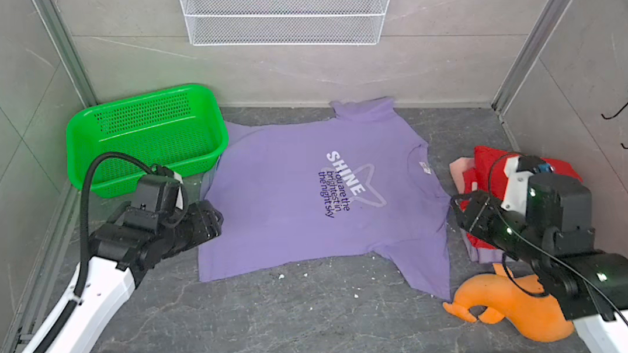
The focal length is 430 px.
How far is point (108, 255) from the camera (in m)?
0.528
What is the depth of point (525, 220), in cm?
55.8
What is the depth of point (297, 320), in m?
0.857
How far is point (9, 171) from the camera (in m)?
0.882
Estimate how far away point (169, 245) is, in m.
0.645
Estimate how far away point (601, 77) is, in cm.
90.4
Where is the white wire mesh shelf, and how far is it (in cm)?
(212, 10), 89.7 cm
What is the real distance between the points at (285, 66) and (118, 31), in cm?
43.9
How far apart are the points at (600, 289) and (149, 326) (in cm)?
74.8
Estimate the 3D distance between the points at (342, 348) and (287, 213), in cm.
31.4
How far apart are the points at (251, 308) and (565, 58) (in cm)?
93.9
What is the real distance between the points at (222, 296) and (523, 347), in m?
0.597
